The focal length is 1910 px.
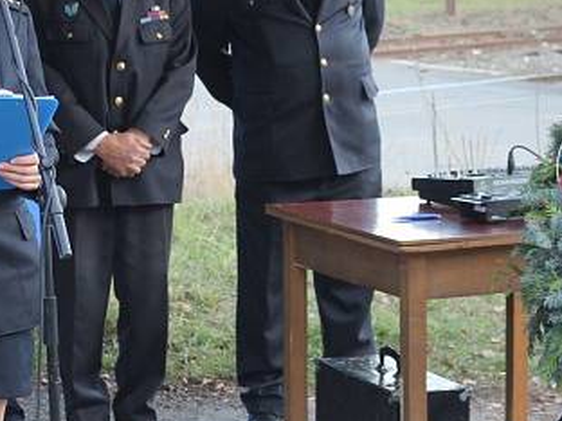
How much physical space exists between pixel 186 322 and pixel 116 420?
66.5 inches

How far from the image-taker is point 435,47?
25.5 meters

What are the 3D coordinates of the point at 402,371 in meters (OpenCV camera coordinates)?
(0.34, 0.45, 5.35)

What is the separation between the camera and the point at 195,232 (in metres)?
10.0

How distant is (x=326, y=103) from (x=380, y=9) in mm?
500

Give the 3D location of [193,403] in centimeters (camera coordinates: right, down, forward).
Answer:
(-33, 74, 731)

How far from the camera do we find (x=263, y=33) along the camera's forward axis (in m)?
6.58

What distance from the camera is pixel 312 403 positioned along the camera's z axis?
7327 millimetres

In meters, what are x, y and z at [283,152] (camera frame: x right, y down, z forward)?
(0.01, -0.20, 6.58)

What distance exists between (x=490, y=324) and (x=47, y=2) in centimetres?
288

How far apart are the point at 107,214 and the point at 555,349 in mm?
2081

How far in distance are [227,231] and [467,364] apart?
256 centimetres

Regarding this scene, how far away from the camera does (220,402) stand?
24.1 ft

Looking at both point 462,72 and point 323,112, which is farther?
point 462,72

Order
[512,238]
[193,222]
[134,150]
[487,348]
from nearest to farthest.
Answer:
[512,238]
[134,150]
[487,348]
[193,222]

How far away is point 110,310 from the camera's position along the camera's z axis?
8410 millimetres

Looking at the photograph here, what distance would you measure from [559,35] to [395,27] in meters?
2.69

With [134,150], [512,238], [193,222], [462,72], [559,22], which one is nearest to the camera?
[512,238]

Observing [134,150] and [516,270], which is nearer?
[516,270]

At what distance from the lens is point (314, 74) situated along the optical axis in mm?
6570

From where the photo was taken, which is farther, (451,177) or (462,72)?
(462,72)

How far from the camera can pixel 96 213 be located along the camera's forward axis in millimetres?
6412

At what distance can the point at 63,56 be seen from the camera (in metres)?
6.33
